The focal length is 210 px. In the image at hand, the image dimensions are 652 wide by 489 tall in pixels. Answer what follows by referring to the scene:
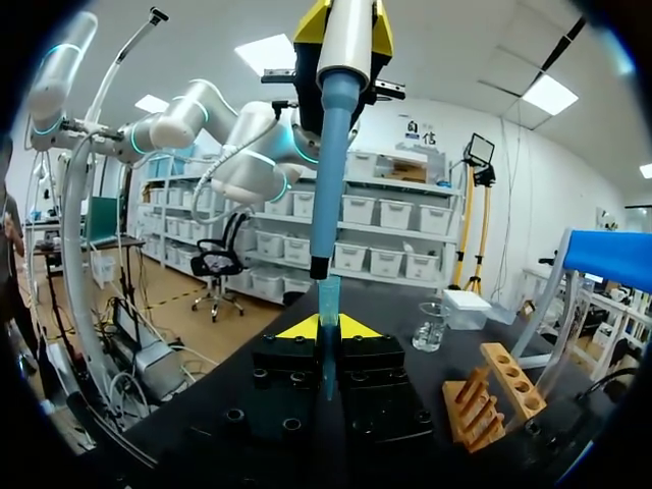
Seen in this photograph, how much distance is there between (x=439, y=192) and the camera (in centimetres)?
168.3

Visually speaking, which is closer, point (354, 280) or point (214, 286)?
point (354, 280)

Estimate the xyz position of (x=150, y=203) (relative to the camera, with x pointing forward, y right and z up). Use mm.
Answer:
(2664, -3049, 586)

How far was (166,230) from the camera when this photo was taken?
2.553m

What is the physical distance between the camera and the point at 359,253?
1.841m

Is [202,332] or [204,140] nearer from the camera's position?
[202,332]

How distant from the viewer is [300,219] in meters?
1.958

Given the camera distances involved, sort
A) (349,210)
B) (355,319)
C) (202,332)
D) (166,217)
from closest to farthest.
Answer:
(355,319) → (202,332) → (349,210) → (166,217)

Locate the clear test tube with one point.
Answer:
(328,306)

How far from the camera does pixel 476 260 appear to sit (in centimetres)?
198.5

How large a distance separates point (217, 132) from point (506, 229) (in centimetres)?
277.6

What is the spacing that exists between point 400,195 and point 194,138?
2.058m

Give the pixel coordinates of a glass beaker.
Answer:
(430, 327)

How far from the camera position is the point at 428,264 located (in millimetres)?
1696

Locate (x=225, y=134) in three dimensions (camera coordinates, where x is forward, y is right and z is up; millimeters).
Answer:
(524, -305, 301)

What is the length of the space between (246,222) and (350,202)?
136.5 centimetres

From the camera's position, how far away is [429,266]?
169.9cm

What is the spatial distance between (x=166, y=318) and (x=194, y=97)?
6.016ft

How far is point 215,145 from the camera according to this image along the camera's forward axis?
2.742 metres

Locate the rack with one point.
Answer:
[488,391]
